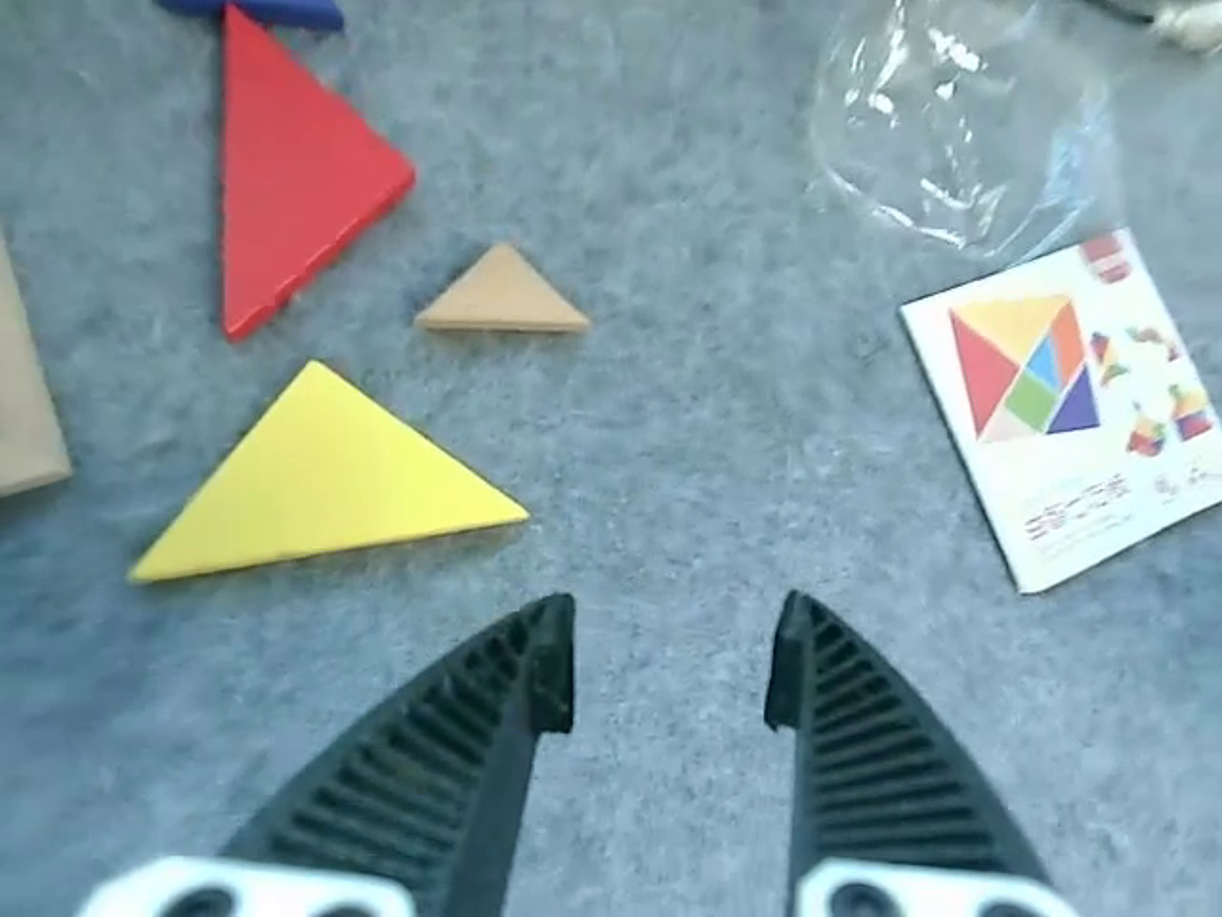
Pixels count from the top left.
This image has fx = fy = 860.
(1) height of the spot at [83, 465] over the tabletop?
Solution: 0.0 cm
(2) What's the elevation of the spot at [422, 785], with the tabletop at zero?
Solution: 14.3 cm
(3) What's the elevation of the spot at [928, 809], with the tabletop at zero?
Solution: 16.0 cm
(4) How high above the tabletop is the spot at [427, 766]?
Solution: 14.0 cm
